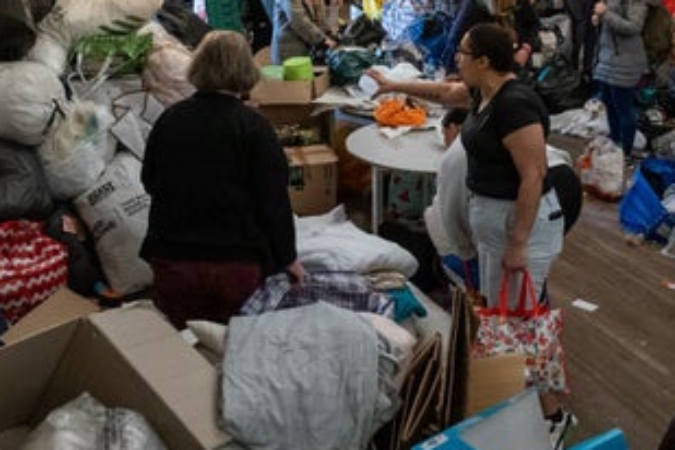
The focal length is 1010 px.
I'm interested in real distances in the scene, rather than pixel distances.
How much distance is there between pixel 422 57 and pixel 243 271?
343 centimetres

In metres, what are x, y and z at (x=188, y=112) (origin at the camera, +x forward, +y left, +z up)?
(2.73, 0.39, 0.30)

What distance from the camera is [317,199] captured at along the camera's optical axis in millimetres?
4740

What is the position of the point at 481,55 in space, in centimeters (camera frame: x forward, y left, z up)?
(283, -41, 48)

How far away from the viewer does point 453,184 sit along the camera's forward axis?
3194 millimetres

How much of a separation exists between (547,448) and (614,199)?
3.38 m

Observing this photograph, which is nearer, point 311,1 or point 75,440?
point 75,440

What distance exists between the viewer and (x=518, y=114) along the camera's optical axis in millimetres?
2808

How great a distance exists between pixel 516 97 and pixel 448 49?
2912mm

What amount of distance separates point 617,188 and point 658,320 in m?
1.45

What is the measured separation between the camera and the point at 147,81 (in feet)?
13.3

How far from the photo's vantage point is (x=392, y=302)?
2.97 m

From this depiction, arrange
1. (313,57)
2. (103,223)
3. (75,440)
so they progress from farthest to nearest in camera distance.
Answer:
1. (313,57)
2. (103,223)
3. (75,440)

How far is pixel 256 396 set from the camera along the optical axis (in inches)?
85.5

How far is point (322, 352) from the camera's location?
2242mm

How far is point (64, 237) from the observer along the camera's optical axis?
11.8ft

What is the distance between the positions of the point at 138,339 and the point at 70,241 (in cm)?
137

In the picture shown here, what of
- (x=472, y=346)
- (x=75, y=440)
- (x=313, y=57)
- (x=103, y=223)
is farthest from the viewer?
(x=313, y=57)

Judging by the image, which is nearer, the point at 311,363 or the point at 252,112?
the point at 311,363

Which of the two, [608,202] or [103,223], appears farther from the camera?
[608,202]

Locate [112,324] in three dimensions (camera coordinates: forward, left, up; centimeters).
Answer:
(236, 50, -22)

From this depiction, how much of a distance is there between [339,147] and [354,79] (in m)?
0.39

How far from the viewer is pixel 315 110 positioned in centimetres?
499
